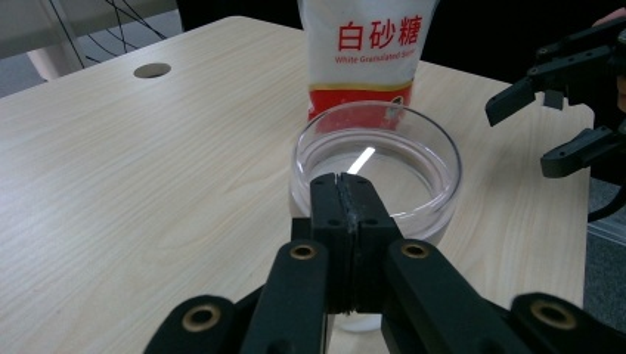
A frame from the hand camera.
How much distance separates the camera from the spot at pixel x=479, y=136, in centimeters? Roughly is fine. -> Estimated at 34cm.
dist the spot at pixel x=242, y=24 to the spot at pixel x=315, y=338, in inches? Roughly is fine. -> 25in or so.
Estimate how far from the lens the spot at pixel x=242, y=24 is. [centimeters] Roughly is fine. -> Estimated at 59cm.
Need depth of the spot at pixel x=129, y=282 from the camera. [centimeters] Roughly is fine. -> Roughly 21cm from the viewpoint.
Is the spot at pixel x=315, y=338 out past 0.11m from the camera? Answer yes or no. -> no
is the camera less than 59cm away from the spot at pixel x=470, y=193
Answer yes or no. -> yes
